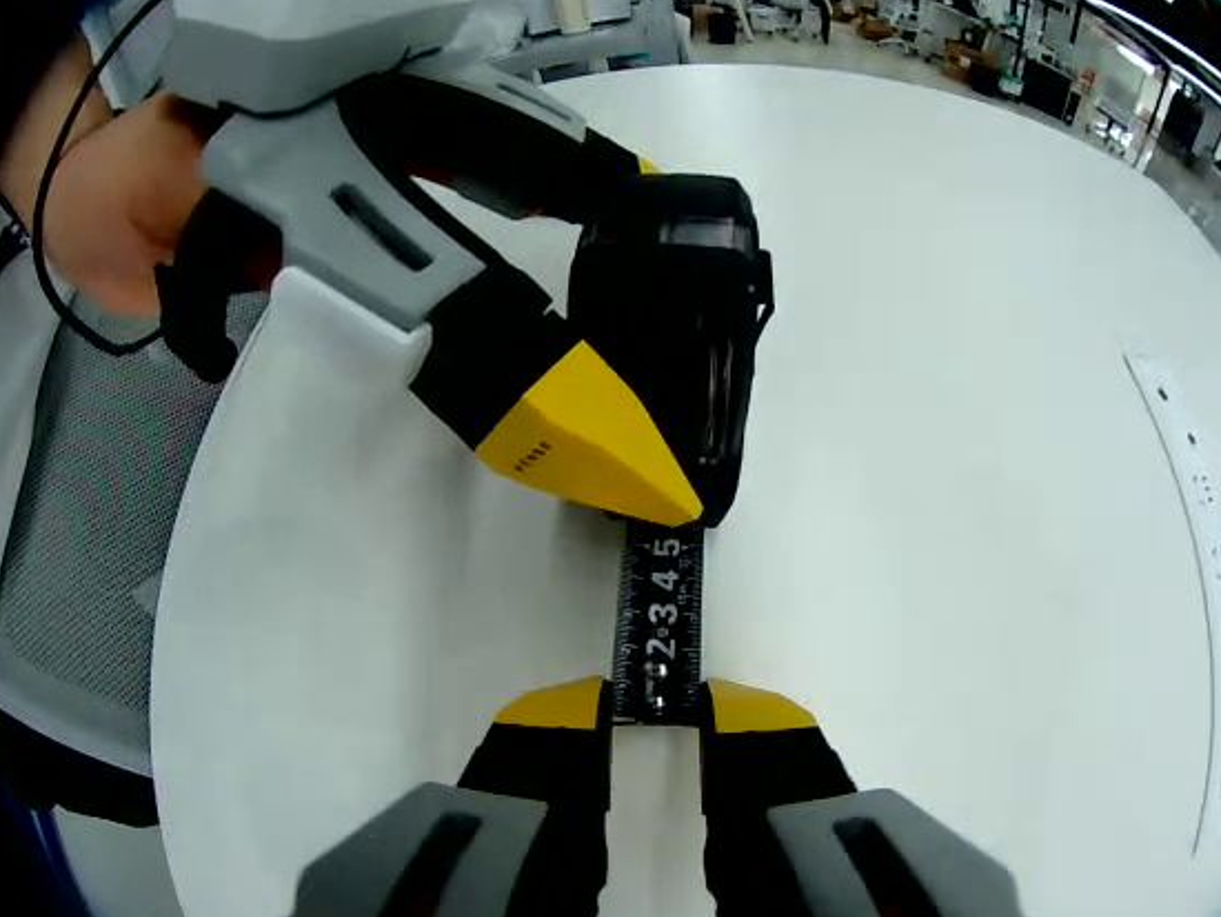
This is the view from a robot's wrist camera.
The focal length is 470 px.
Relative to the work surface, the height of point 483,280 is 9.4 cm.
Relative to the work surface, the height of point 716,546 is 0.0 cm.
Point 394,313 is 10.1 cm above the work surface.
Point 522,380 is 8.4 cm above the work surface.
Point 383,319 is 10.1 cm above the work surface.
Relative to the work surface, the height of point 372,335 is 10.0 cm.
